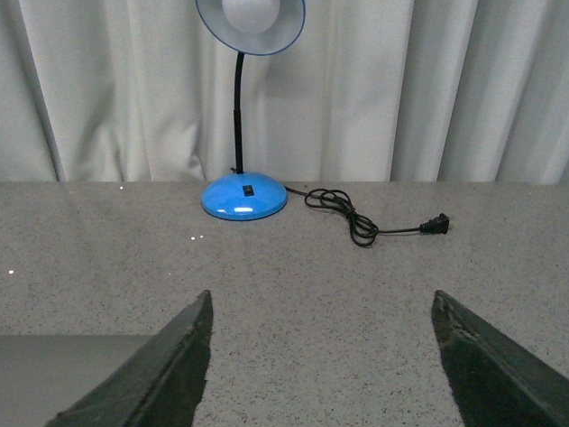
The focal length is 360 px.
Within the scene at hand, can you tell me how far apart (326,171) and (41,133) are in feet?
1.723

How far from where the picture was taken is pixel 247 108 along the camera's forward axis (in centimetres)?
60.6

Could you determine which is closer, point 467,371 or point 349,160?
point 467,371

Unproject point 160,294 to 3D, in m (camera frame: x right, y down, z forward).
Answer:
(-0.142, 0.094, 0.412)

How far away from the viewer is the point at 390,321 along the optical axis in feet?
1.224

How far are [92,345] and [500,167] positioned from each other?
2.402 ft

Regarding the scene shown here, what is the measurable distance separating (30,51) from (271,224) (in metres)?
0.476

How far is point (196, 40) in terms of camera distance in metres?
0.572

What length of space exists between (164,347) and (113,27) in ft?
2.106

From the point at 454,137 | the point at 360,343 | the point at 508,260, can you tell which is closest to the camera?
the point at 360,343

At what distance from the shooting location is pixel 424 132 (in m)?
0.646

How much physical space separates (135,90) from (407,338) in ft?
1.824

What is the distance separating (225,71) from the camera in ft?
1.909

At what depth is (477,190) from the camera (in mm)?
647

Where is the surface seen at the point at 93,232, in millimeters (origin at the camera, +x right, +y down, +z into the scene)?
(-283, 28, 530)

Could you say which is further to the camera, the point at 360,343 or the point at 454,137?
the point at 454,137

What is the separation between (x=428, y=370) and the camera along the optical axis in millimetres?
320

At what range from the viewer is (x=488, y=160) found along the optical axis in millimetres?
666

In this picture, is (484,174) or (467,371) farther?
(484,174)

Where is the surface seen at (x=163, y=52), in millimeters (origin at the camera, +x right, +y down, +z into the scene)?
(-189, -251, 563)

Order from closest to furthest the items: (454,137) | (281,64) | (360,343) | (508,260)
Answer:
(360,343)
(508,260)
(281,64)
(454,137)

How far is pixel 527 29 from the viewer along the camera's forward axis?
1.808 ft

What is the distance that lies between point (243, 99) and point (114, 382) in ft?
1.894
